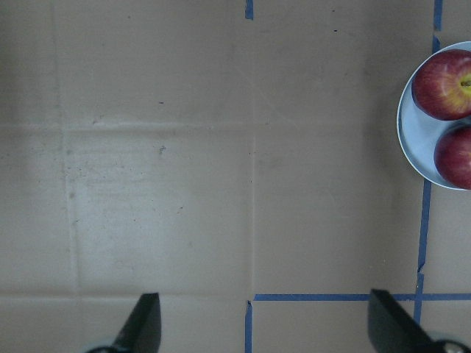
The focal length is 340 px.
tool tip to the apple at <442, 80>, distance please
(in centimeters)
Distance is 33.3 centimeters.

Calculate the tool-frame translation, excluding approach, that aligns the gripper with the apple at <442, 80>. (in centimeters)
Shift 20.6 centimeters right and 14.0 centimeters up.

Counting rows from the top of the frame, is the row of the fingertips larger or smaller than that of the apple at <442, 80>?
The row number is larger for the fingertips.

